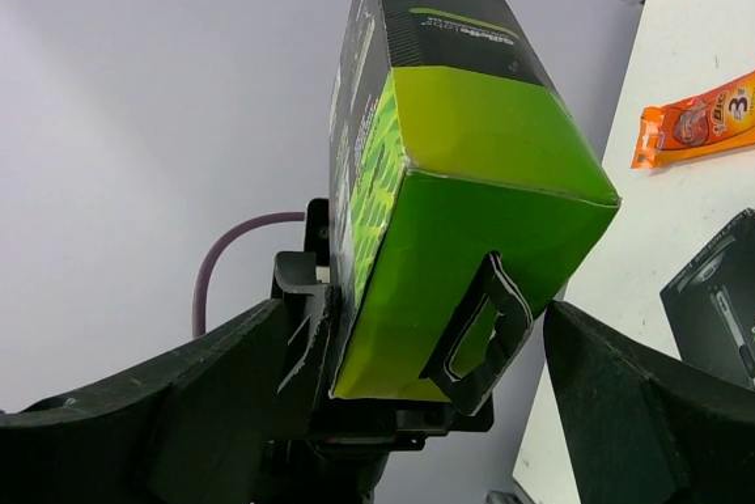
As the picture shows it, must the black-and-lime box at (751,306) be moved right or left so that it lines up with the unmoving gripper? Left
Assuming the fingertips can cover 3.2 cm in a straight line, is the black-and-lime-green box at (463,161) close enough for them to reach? No
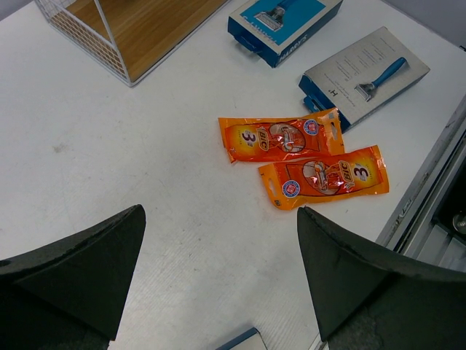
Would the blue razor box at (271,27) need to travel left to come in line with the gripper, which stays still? Yes
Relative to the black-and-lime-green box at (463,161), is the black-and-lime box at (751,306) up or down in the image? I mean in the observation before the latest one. Down
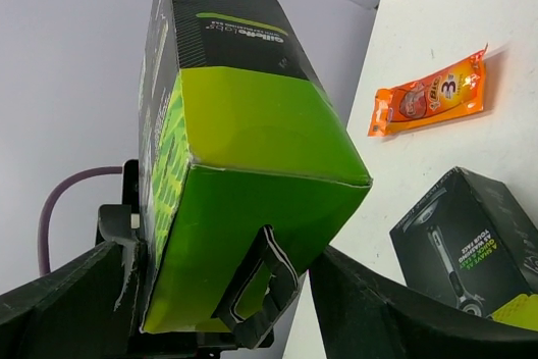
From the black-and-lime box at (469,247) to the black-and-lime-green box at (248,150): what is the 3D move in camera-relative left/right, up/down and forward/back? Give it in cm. 19.1 cm to the left, 5.3 cm up and 21.0 cm back
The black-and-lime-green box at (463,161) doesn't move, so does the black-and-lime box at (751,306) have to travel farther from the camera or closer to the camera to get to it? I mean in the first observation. Closer
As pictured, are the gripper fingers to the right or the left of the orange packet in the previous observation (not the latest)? Left
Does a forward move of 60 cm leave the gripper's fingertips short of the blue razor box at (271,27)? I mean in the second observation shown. No
